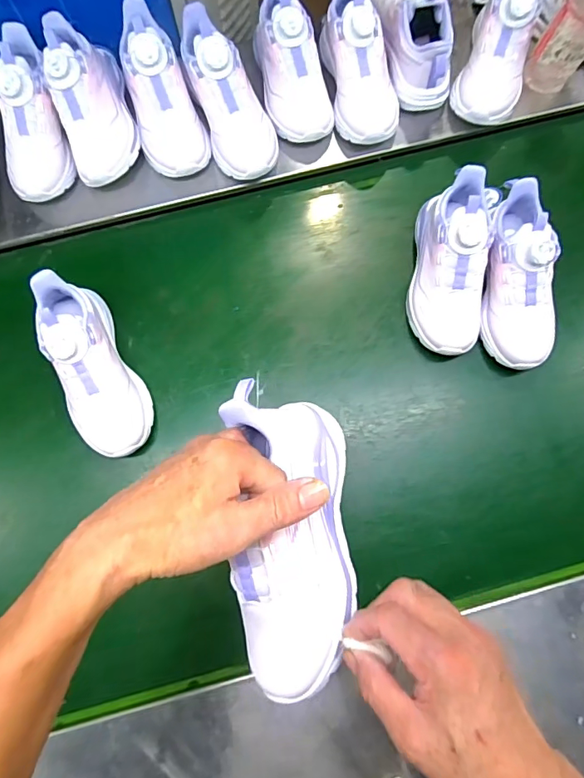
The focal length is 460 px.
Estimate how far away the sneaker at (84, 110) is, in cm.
58.8
